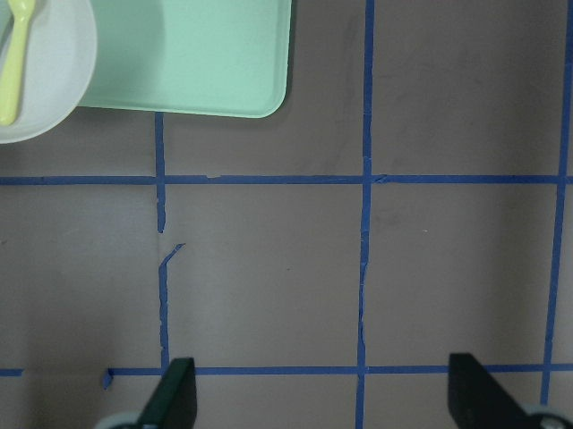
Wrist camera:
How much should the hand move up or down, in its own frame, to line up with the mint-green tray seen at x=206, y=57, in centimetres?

up 20.1 cm

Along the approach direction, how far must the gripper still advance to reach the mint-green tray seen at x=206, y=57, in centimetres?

32.3 cm

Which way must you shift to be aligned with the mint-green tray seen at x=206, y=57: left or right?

left

